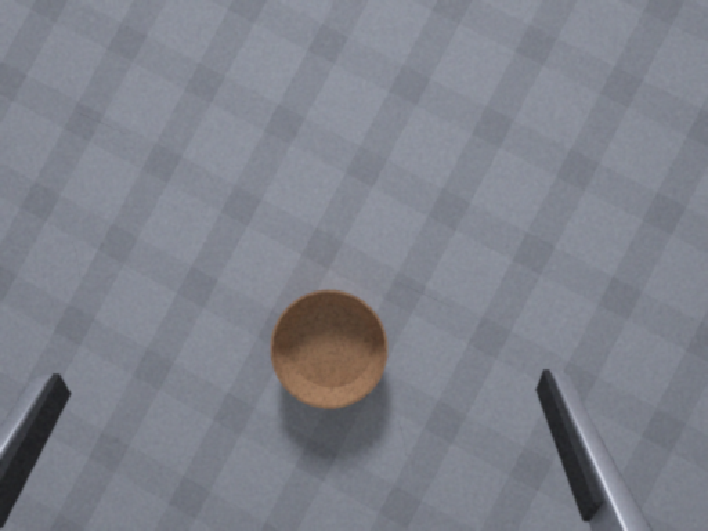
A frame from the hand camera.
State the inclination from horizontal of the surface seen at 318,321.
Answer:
Approx. 0°.
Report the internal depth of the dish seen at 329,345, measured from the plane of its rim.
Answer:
Approx. 1cm.
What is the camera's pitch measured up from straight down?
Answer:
Approx. 3°.
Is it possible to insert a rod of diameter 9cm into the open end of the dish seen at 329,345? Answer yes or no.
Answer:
No.
